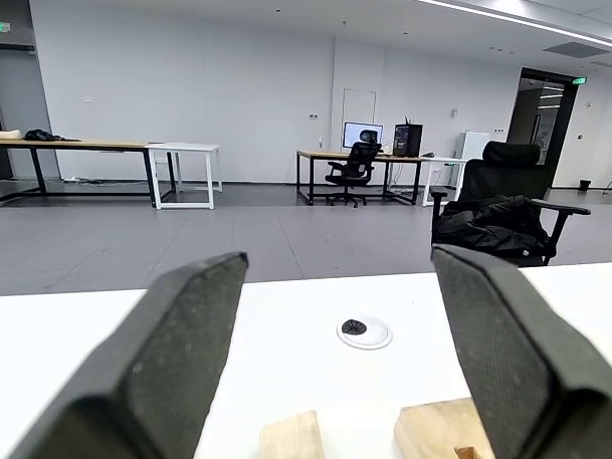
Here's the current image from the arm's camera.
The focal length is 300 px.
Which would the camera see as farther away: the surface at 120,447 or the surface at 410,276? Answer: The surface at 410,276
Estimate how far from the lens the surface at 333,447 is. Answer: 21.3cm
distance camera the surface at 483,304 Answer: 6.5cm
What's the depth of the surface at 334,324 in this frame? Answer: 35.9cm
